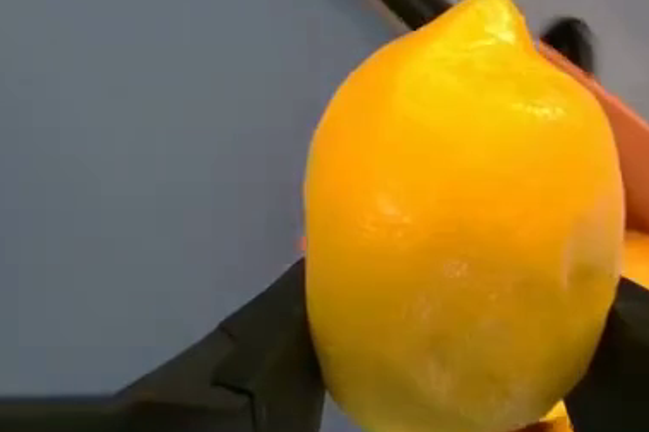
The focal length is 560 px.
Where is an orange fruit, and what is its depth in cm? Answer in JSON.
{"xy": [464, 189], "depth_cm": 6.7}
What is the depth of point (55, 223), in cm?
25.3
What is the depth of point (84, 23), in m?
0.282
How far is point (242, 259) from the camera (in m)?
0.266
